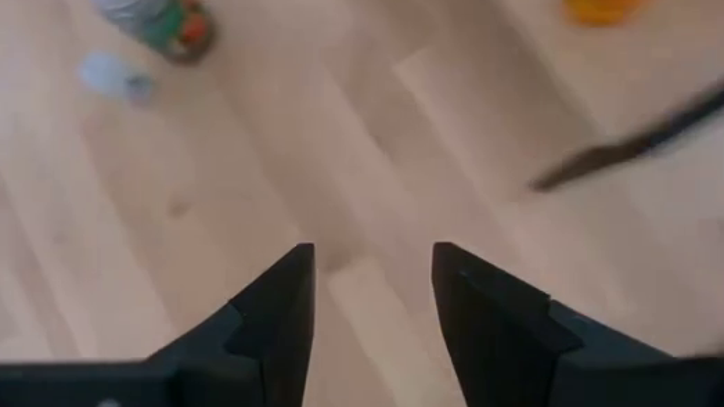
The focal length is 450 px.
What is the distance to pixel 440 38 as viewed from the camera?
350 mm

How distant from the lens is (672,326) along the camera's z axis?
303 mm

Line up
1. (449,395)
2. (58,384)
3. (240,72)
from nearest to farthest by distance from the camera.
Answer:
(58,384) → (449,395) → (240,72)

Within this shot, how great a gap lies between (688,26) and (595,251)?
163 mm

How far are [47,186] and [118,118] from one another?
0.09 m

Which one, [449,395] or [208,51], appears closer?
[449,395]

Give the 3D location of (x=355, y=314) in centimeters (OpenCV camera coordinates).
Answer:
(-0.6, 8.2, 33.4)

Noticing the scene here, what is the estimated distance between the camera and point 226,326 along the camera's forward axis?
0.212 feet

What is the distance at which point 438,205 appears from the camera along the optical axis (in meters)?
0.33

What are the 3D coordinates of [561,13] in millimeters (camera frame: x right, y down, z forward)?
(96, -92, 218)

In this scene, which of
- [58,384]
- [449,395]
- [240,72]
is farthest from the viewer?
[240,72]

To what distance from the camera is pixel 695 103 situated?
189mm

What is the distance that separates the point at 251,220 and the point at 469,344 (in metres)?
0.29

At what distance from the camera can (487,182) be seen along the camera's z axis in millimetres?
331

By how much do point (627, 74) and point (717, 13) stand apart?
0.04m

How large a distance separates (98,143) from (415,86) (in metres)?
0.28

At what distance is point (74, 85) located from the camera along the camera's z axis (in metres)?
0.40

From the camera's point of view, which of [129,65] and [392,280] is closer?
[392,280]

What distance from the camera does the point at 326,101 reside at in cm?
35.9

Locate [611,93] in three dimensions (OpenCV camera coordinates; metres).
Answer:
(0.111, -0.049, 0.203)

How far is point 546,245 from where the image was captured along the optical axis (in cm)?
31.9

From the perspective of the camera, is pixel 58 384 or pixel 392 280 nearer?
pixel 58 384

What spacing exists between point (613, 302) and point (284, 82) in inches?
11.48
